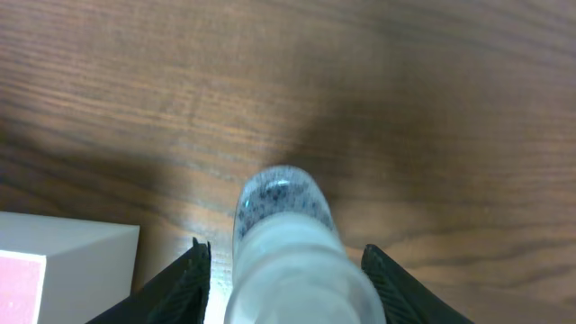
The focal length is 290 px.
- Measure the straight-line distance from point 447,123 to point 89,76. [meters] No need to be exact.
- 0.29 m
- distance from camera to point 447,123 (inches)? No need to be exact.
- 9 in
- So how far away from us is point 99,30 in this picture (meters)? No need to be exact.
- 0.24 m
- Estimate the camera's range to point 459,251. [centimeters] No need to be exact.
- 23 cm
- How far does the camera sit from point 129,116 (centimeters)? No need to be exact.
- 23 cm
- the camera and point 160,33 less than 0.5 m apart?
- yes
